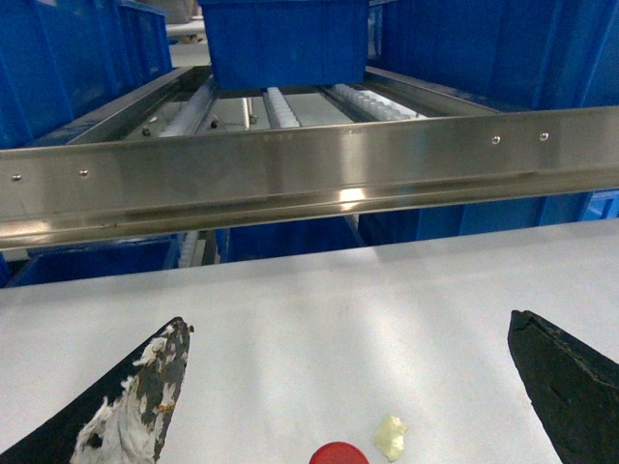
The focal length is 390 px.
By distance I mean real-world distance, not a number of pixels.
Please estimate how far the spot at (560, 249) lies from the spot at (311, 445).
around 40.8 centimeters
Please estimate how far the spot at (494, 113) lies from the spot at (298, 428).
around 37.9 centimeters
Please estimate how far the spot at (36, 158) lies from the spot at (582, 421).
around 41.6 centimeters
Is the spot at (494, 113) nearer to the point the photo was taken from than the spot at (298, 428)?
no
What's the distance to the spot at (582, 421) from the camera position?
around 7.9 centimeters
